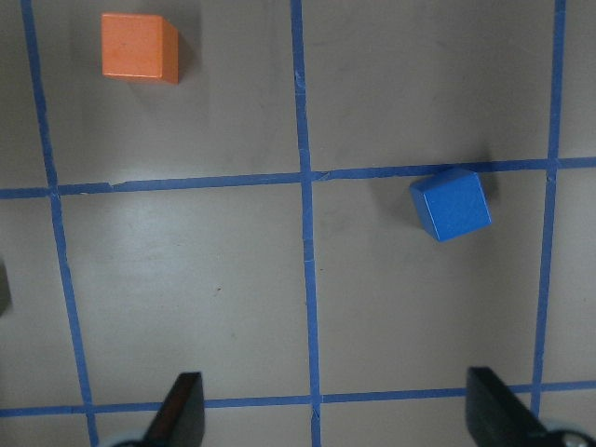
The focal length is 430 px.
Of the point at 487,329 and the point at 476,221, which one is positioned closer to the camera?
the point at 476,221

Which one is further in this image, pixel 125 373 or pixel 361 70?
pixel 125 373

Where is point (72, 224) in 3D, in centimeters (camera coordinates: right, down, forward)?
(-22.1, 0.0, 42.1)

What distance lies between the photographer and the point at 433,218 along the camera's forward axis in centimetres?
36.9

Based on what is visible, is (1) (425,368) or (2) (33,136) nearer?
(2) (33,136)

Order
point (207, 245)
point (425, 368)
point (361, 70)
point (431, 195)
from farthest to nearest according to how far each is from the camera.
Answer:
point (425, 368)
point (207, 245)
point (361, 70)
point (431, 195)

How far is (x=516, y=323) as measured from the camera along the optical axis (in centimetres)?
44.4

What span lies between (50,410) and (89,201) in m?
0.233

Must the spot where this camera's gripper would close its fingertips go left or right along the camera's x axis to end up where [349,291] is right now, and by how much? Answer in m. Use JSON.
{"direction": "right", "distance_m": 0.039}

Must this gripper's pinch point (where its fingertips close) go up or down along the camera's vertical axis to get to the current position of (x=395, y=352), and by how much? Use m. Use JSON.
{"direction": "down", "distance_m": 0.075}

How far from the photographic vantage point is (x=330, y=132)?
403 mm

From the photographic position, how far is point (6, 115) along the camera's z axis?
0.401 meters

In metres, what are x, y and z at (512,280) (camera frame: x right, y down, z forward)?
(0.215, 0.056, 0.434)

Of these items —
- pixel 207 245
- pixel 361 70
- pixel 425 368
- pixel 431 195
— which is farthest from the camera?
pixel 425 368

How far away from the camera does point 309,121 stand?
401 millimetres

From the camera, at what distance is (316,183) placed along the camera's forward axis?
0.413m

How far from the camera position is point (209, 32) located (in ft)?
1.262

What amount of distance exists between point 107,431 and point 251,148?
1.116 ft

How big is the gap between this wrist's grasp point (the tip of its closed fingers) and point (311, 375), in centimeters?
31.1

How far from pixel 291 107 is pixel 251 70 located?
0.049 m

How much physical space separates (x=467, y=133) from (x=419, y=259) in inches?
5.04

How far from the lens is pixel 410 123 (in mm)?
402

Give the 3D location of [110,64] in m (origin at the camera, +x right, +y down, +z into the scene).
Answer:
(-0.151, -0.128, 0.345)

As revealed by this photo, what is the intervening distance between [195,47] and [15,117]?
0.182 meters

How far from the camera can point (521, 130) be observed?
0.403m

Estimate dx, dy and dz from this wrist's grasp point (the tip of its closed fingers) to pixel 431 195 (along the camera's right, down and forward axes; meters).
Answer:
(0.100, -0.083, 0.205)

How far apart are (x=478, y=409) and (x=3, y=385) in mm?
500
